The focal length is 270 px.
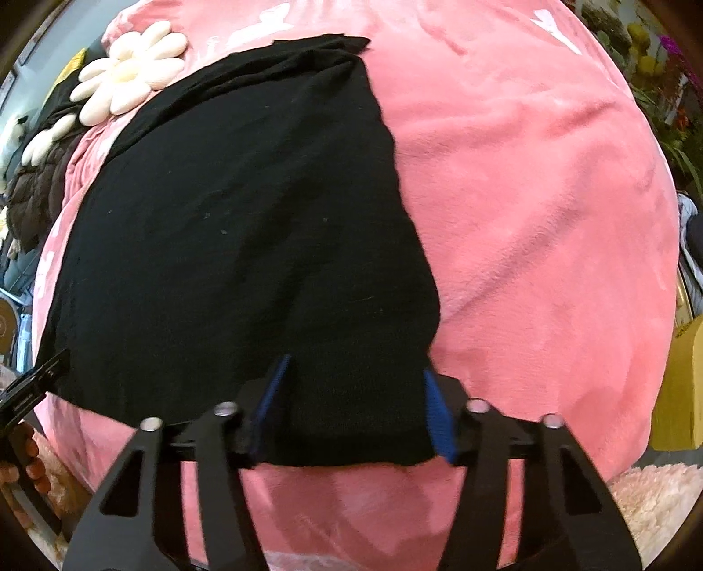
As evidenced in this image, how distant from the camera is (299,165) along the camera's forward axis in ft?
0.487

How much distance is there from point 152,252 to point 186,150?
0.102m

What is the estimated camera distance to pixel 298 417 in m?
0.104

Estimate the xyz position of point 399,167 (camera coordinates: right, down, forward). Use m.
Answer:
(0.032, -0.077, 0.163)

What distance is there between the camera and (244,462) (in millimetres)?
60

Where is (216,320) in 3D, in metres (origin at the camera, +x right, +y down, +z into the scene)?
(-0.066, 0.017, 0.121)

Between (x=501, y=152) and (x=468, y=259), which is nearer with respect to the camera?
(x=468, y=259)

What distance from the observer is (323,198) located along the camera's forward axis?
14.1 cm

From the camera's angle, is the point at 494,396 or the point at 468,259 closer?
the point at 494,396

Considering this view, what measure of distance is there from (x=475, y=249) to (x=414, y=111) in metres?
0.139

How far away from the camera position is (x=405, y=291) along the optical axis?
0.393ft

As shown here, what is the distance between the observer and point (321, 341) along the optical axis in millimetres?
115

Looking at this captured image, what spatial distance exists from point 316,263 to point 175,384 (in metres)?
0.099

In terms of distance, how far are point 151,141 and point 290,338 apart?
11.16 inches

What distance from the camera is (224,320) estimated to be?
12.1 cm

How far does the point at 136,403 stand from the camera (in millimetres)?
113

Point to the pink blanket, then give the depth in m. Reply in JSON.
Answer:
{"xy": [527, 219], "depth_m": 0.139}

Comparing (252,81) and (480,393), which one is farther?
(252,81)
